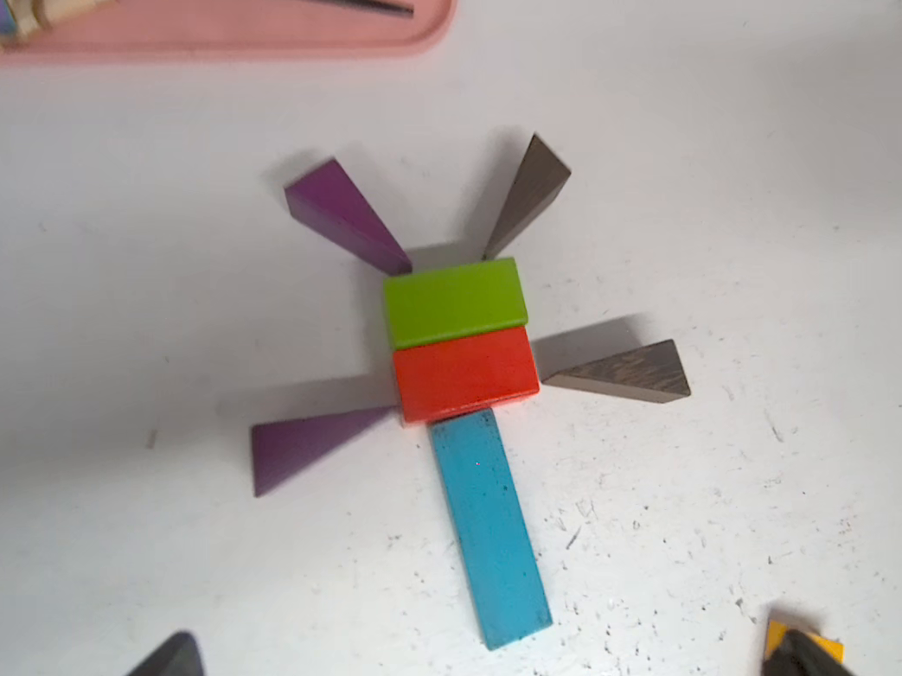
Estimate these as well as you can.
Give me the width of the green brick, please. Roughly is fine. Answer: The green brick: about 3 cm.
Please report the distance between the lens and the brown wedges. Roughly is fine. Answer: Estimated at 26 cm.
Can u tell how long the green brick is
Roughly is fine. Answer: Probably 6 cm.
